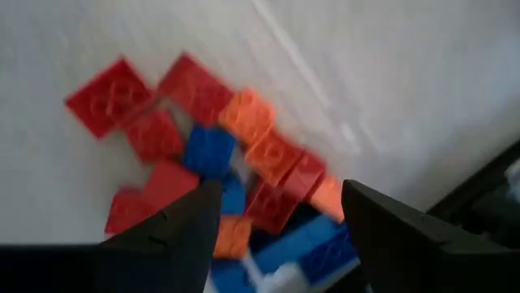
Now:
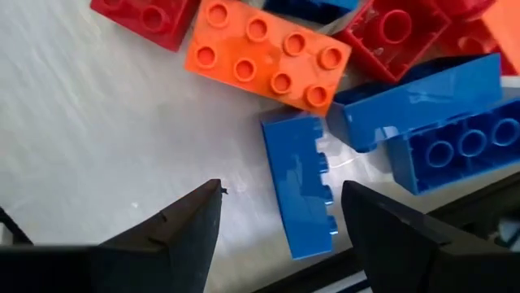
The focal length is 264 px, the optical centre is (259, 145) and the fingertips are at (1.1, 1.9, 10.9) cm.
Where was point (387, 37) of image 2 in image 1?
[267, 212]
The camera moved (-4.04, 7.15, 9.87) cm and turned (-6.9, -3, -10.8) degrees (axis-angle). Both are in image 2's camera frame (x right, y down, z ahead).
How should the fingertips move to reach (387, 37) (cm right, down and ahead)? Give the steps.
Same point in image 1: (267, 212)
Lens distortion: small
Corrected for the turn = (267, 212) rotated by (6.9, 3, 10.8) degrees = (271, 181)
Disparity in y = 181 − 37 = 144 px
Pixels from centre = 181 − 145 = 36 px
Depth = (focal length × move down − pixels from centre × move ahead) / disparity = (264 × 7.15 − 36 × 9.87) / 144 = (1887.6 − 355.32) / 144 = 1532.28 / 144 = 10.6 cm
Right of the camera = (x − centre x) × depth / focal length = (387 − 259) × 10.6 / 264 = 5.1 cm
Down from the camera = (y − centre y) × depth / focal length = (37 − 145) × 10.6 / 264 = -4.3 cm
Offset = (right, down, depth) − fingertips = (5.1, -4.3, 10.6) − (1.1, 1.9, 10.9) = (4.0, -6.2, -0.3) cm
Would closing now pinch that exact spot? no
